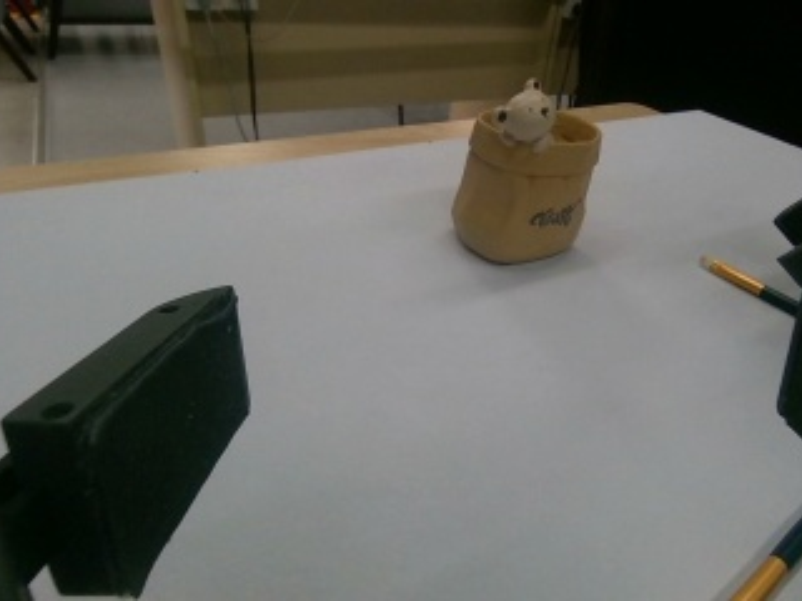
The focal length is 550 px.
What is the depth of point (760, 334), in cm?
30.6
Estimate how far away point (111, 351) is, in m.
0.07
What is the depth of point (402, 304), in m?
0.29
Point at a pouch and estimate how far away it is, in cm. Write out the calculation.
Location: (522, 189)
Edge pixels: (504, 265), (548, 95)
Apparent span = sqrt((548 - 504)^2 + (265 - 95)^2) = 176 px
Real span: about 10.0 cm
Depth = focal length * real span / apparent span = 550 * 10.0 / 176 = 31.2 cm
